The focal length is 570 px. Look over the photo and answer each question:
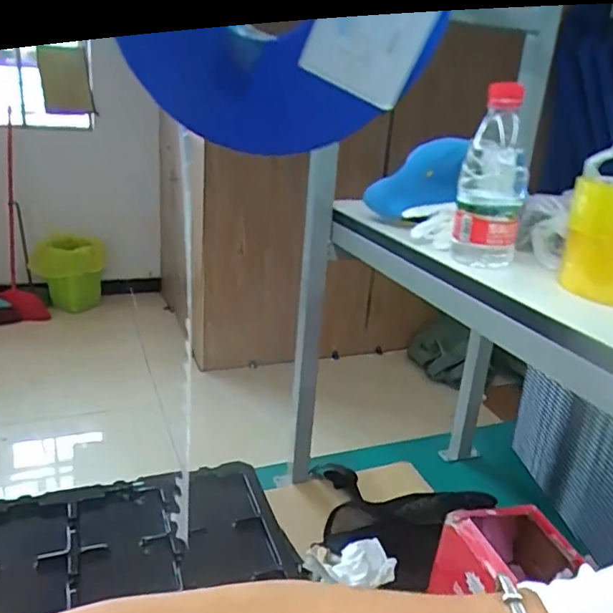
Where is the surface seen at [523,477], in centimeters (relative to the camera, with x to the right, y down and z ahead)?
(41.0, 32.3, 108.4)

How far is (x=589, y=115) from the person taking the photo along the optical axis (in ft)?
2.740

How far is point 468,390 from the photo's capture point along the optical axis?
980 mm

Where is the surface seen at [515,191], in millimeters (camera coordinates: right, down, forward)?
(192, -105, 526)

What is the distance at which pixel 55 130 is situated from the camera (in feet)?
6.648

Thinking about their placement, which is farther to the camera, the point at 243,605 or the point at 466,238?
the point at 466,238

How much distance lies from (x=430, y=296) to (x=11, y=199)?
234.2 cm

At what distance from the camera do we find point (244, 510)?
678mm

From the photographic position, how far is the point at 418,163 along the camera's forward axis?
0.663m

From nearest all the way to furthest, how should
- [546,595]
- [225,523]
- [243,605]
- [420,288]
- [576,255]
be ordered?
[243,605] < [546,595] < [576,255] < [225,523] < [420,288]

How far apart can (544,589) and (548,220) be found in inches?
15.49

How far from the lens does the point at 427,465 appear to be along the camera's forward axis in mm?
1067

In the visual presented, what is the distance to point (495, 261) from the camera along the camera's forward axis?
56.2cm

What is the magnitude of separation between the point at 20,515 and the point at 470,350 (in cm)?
69.0

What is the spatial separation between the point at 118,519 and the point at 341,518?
32.5 cm

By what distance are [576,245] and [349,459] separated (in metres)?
0.674

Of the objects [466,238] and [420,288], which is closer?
[466,238]

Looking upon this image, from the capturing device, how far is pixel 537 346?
0.789 m

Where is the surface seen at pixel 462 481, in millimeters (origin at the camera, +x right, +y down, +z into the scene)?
(289, 324, 1062)

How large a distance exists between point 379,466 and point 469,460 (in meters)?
0.174

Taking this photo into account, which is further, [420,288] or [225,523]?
[420,288]

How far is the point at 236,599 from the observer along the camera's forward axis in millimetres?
276

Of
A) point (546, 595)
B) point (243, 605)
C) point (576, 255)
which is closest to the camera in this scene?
point (243, 605)
